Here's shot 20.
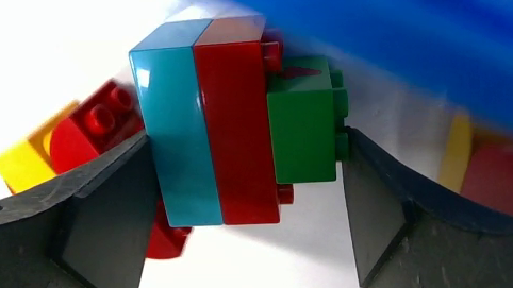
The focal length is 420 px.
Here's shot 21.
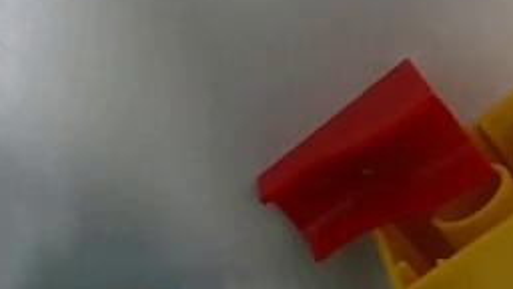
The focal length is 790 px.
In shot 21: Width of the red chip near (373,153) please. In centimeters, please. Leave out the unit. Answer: 2.0
